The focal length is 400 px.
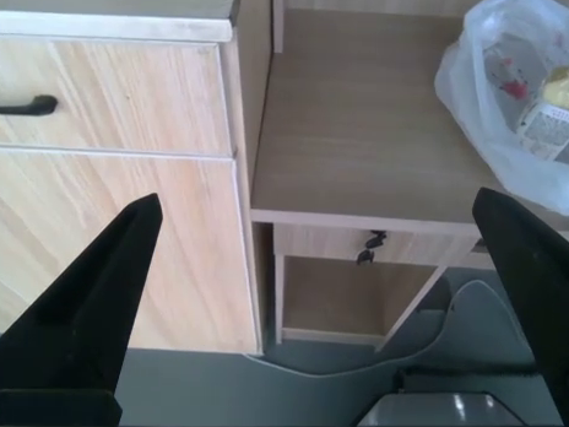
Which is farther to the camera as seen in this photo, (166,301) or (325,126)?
(166,301)

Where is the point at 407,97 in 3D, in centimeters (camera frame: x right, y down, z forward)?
(19.2, -18.1, 65.1)

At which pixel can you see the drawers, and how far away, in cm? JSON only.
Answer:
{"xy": [70, 79], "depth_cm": 34.6}

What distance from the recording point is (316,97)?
64.1 cm

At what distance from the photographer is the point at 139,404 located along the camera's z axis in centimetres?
103.1

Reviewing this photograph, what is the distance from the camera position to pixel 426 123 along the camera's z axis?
0.620 metres

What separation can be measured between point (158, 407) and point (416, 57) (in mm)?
997

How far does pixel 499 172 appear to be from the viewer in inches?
19.45

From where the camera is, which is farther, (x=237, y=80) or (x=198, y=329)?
(x=198, y=329)

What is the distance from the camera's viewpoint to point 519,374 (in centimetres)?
109.3

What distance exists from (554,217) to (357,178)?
10.00 inches

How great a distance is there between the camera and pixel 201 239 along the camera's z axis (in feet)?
1.846

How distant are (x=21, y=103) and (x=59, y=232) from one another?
0.791ft

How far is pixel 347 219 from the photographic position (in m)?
0.521

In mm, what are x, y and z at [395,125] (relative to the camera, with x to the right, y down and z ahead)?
(163, -129, 614)

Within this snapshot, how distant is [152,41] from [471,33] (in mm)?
444

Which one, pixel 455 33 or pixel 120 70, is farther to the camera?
pixel 455 33

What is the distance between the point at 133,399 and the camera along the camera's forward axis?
1036mm
